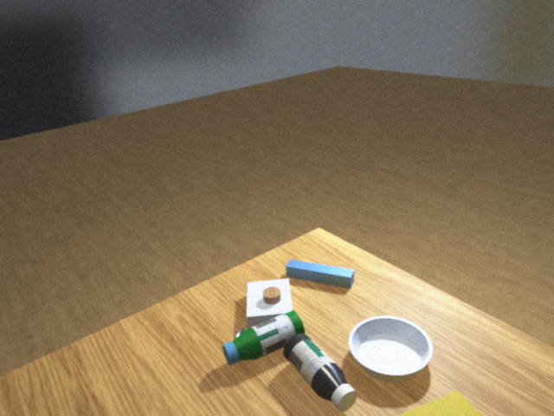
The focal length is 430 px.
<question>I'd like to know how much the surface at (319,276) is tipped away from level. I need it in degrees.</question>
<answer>89°</answer>
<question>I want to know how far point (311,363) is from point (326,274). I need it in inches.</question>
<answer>8.9 inches</answer>
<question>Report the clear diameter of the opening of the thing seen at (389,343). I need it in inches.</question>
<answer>4.1 inches</answer>
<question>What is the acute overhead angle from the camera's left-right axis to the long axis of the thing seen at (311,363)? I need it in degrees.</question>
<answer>59°</answer>
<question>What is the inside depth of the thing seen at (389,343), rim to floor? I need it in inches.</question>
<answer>0.9 inches</answer>
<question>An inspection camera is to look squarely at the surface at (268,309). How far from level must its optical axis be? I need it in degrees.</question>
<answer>89°</answer>
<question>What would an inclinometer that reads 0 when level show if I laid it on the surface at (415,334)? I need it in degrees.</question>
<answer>69°</answer>
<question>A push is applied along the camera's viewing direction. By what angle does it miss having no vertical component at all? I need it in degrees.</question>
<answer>26°</answer>
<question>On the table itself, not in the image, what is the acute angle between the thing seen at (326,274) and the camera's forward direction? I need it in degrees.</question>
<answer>64°</answer>
